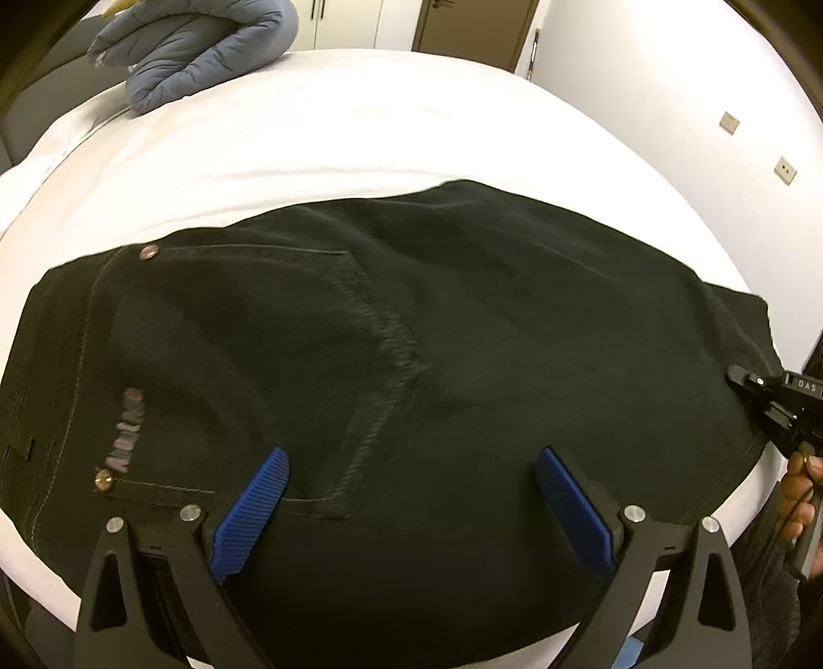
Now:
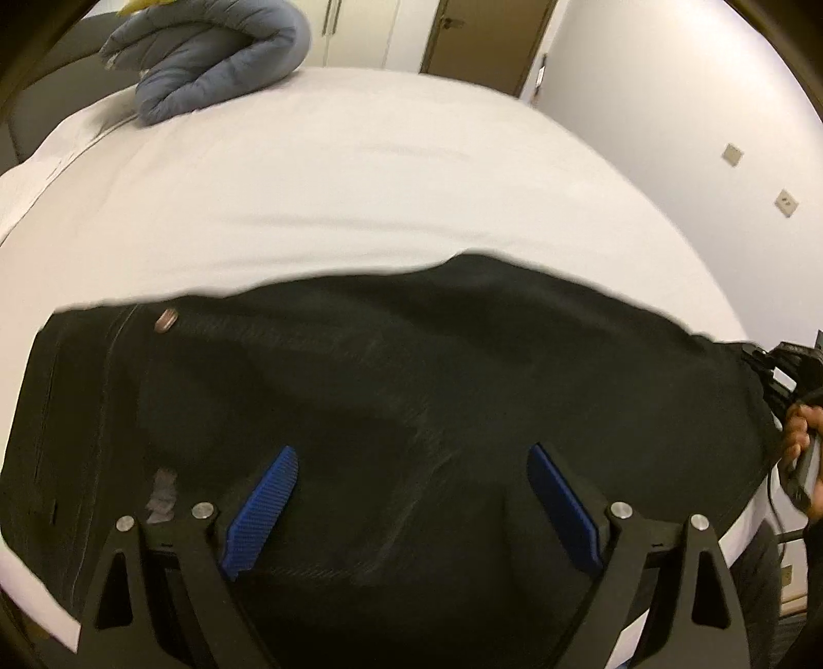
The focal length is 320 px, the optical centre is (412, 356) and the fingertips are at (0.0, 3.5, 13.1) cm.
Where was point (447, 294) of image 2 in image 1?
[423, 211]
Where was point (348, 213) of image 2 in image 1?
[330, 161]
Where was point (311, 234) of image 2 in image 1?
[292, 180]
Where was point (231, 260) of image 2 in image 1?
[213, 209]
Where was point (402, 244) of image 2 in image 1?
[383, 182]
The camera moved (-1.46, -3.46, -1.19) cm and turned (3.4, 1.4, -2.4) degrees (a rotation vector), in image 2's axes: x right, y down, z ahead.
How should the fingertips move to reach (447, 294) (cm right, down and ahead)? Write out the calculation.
In image 1: (423, 211)
Lens distortion: too large to triangulate
Estimated depth ≈ 18.7 cm
Right of the camera = (x − centre x) × depth ÷ focal length = (447 − 412) × 18.7 ÷ 320 = 2.0 cm
Down from the camera = (y − centre y) × depth ÷ focal length = (294 − 356) × 18.7 ÷ 320 = -3.6 cm
Offset = (right, down, depth) − fingertips = (2.0, -3.6, 18.7) − (0.0, 3.5, 13.1) = (2.0, -7.1, 5.6) cm
Between the fingers? no
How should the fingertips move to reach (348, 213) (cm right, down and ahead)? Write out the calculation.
In image 1: (330, 161)
Lens distortion: too large to triangulate
Estimated depth ≈ 24.9 cm
Right of the camera ≈ -5.4 cm
Down from the camera ≈ -12.2 cm
Offset = (right, down, depth) − fingertips = (-5.4, -12.2, 24.9) − (0.0, 3.5, 13.1) = (-5.4, -15.7, 11.8) cm
Between the fingers? no
